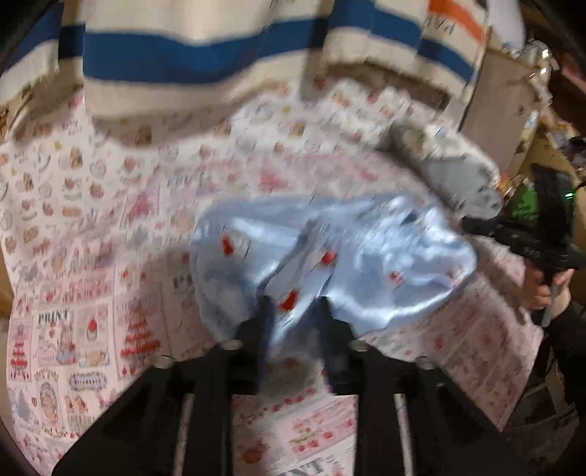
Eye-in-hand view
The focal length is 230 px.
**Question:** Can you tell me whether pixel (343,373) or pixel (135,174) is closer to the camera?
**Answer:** pixel (343,373)

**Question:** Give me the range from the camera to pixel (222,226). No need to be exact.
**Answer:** around 16cm

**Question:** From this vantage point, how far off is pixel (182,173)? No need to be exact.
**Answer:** around 28cm

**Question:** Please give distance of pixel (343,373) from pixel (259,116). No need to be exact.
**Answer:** around 36cm

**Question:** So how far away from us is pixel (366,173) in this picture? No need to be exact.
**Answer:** around 36cm

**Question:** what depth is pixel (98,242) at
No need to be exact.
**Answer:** around 18cm

